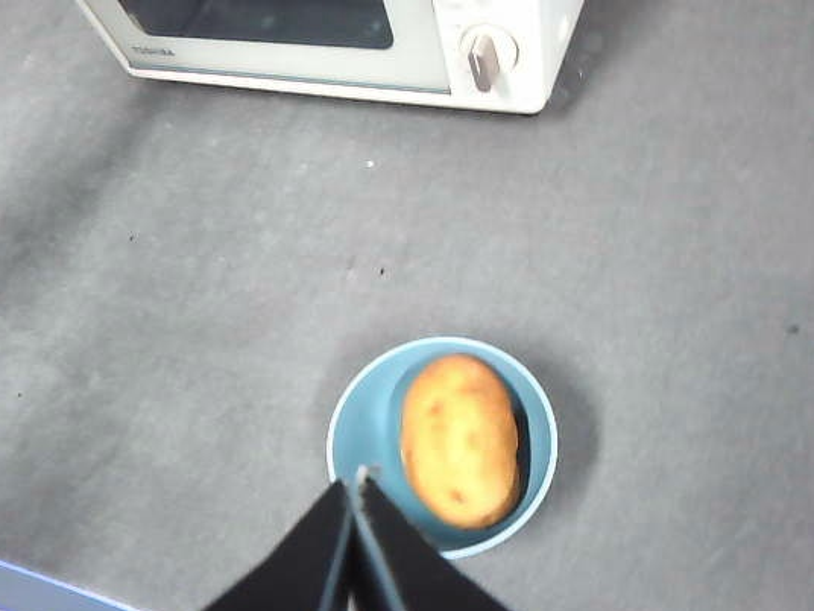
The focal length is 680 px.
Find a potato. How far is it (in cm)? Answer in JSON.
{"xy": [459, 432], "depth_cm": 35.1}
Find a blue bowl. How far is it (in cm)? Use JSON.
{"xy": [365, 426], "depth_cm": 40.1}
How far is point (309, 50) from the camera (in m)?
0.488
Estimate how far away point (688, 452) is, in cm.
37.6
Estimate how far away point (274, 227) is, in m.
0.517
